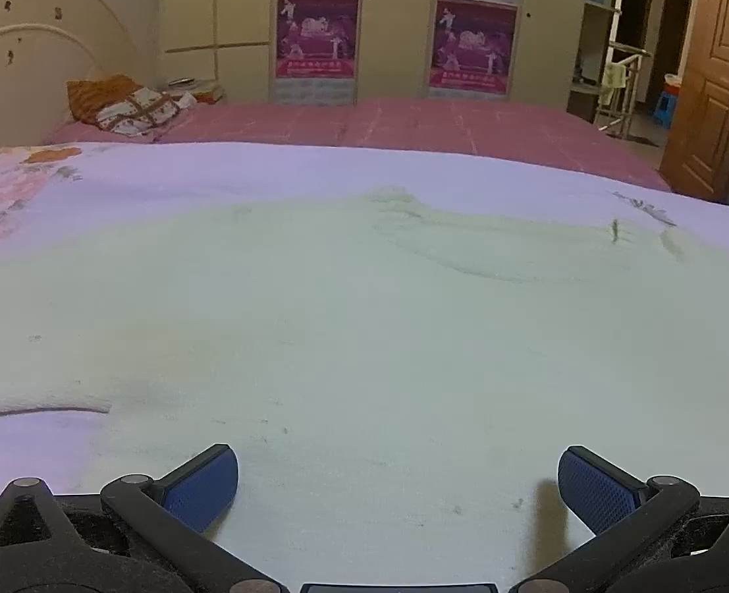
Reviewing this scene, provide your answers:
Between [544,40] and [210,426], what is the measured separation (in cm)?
261.8

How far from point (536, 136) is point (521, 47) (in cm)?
106.7

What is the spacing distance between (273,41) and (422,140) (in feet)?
4.321

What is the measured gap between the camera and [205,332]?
0.654ft

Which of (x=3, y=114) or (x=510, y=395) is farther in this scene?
(x=3, y=114)

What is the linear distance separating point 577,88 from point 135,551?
296.4cm

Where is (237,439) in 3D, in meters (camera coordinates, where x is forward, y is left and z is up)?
(0.156, 0.043, -0.047)

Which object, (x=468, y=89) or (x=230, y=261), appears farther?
(x=468, y=89)

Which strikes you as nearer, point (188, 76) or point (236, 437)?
point (236, 437)

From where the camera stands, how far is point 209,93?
7.216 ft

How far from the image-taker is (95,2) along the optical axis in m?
1.420

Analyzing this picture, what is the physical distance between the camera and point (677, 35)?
3.821 meters

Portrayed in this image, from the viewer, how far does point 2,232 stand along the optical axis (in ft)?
0.880

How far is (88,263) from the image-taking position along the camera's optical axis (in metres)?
0.240

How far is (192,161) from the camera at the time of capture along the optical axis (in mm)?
361

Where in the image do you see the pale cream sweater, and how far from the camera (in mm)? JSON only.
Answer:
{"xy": [400, 338], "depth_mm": 202}

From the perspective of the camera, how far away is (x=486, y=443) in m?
0.160

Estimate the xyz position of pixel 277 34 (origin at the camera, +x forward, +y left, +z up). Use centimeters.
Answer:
(216.0, 44.5, 129.4)
